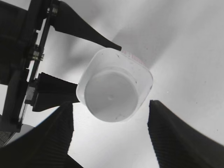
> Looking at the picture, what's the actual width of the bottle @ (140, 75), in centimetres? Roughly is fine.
6cm wide.
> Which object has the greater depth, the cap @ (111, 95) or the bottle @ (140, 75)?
That would be the bottle.
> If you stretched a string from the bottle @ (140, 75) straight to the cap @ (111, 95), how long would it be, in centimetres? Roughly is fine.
It's about 4cm.
